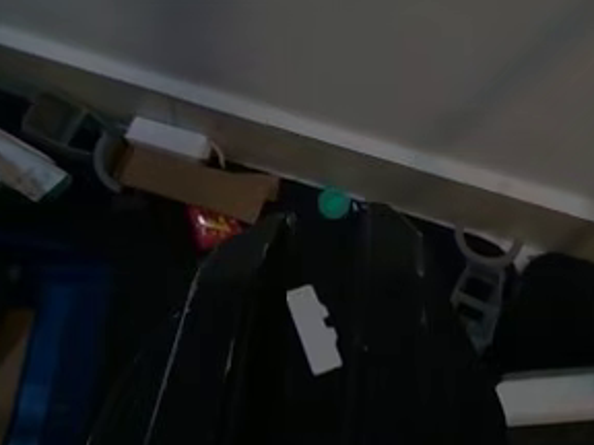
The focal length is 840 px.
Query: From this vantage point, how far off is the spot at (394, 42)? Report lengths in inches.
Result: About 24.4 inches.
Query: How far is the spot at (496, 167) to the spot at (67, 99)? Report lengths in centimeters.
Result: About 42.8 centimeters.
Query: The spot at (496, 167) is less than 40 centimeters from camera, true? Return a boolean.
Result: False
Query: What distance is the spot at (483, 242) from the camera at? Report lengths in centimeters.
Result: About 83.7 centimeters.
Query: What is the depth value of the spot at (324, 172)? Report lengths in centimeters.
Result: About 82.7 centimeters.
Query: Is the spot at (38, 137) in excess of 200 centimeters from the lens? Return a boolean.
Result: False
